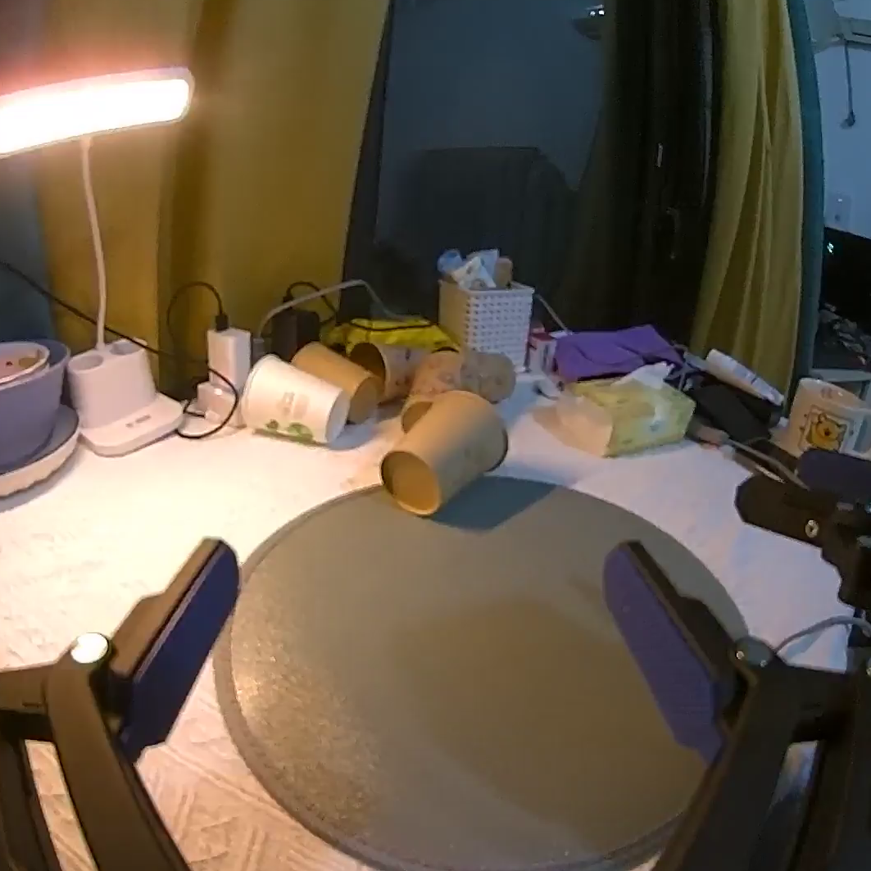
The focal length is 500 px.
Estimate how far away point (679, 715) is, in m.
0.069
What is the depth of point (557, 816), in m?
0.148
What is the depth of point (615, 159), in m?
1.044
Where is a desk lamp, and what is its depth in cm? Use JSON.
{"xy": [122, 410], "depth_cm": 42.2}
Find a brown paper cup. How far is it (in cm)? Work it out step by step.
Location: (459, 439)
Opposite edges: (387, 491), (495, 410)
Size in the image = sqrt((495 - 387)^2 + (491 - 410)^2) = 135 px
True size ≈ 9.9 cm
Depth = focal length * true size / size in the image = 500 * 9.9 / 135 = 36.7 cm
